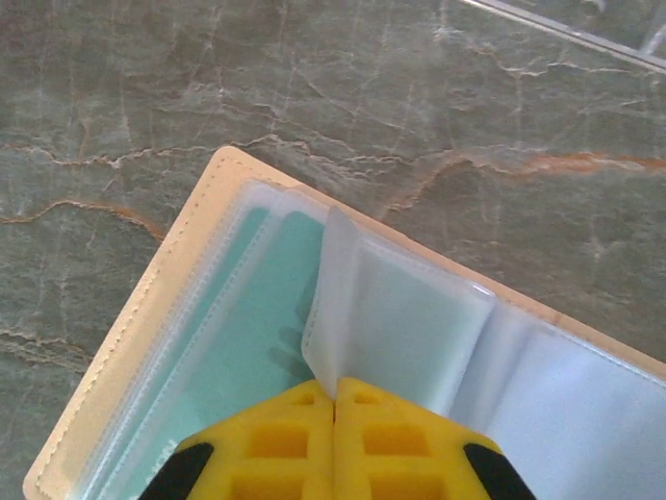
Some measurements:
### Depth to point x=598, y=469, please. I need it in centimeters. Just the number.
9.7

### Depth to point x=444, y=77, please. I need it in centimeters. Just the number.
12.2

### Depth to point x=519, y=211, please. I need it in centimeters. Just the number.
11.3

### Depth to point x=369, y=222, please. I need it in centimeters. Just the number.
11.6

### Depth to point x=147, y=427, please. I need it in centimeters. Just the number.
10.7

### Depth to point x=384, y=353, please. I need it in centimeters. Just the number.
10.1

